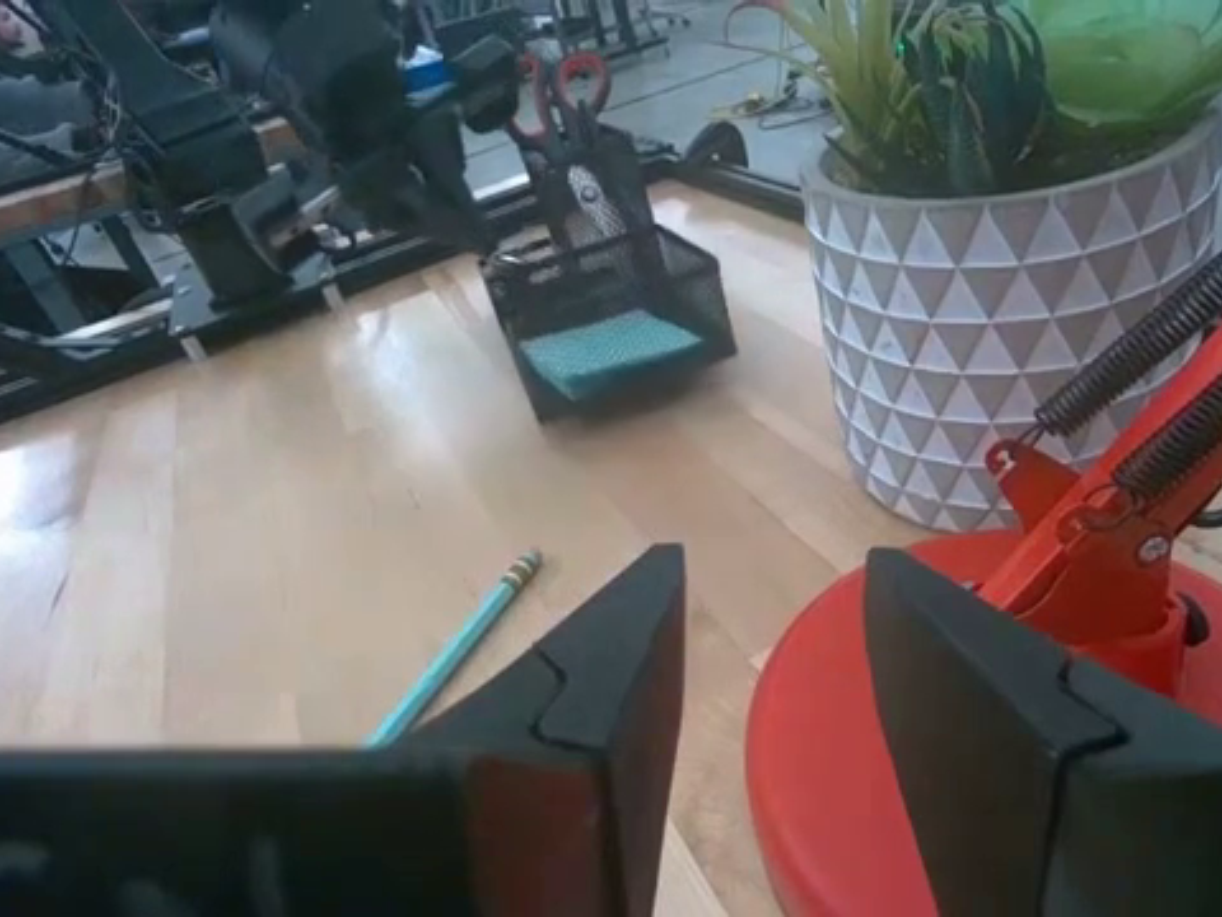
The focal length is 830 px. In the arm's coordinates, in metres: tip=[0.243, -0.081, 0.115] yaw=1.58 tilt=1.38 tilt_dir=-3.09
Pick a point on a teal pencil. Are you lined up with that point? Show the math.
Teal pencil: at (467, 635)
Going straight down, the gripper lands: below the picture
Offset right in the picture: about -0.124 m
Offset up in the picture: about 0.136 m
Picture right, in the arm's axes = (cos(yaw), sin(yaw)) = (cos(1.58), sin(1.58)) = (-0.009, 1.000)
Picture up, in the arm's axes = (-sin(yaw), cos(yaw)) = (-1.000, -0.009)
Move = offset right * picture right + offset up * picture up = -0.124 * (-0.009, 1.000) + 0.136 * (-1.000, -0.009) = (-0.135, -0.125) m
Goal = tip + move = (0.243, -0.081) + (-0.135, -0.125) = (0.108, -0.206) m
Distance to move = sqrt((-0.135)^2 + (-0.125)^2) = 0.184 m
Lined up (within 0.02 m)? 0.184 >= 0.02, so no
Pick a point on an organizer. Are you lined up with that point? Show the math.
Organizer: at (612, 322)
Going straight down, the gripper lands: below the picture
Offset right in the picture: about -0.084 m
Offset up in the picture: about 0.351 m
Picture right, in the arm's axes = (cos(yaw), sin(yaw)) = (cos(1.58), sin(1.58)) = (-0.009, 1.000)
Picture up, in the arm's axes = (-sin(yaw), cos(yaw)) = (-1.000, -0.009)
Move = offset right * picture right + offset up * picture up = -0.084 * (-0.009, 1.000) + 0.351 * (-1.000, -0.009) = (-0.350, -0.087) m
Goal = tip + move = (0.243, -0.081) + (-0.350, -0.087) = (-0.107, -0.168) m
Distance to move = sqrt((-0.350)^2 + (-0.087)^2) = 0.361 m
Lined up (within 0.02 m)? 0.361 >= 0.02, so no
